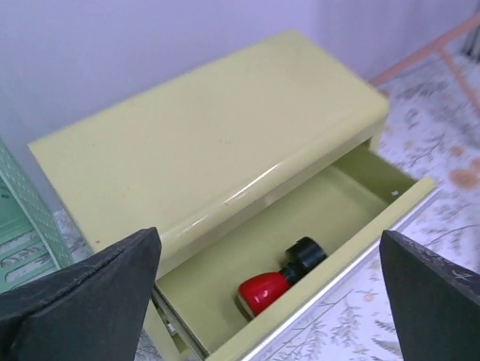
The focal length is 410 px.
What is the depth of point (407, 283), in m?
0.119
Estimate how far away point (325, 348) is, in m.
0.398
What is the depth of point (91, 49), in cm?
42.5
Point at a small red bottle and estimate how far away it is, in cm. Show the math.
Location: (267, 285)
Edges: (242, 305), (317, 245)
Size in pixels = √((317 - 242)² + (305 - 245)²) = 96 px
Physical size ≈ 7.8 cm
Depth = focal length · physical size / size in pixels = 410 · 7.8 / 96 = 33.3 cm
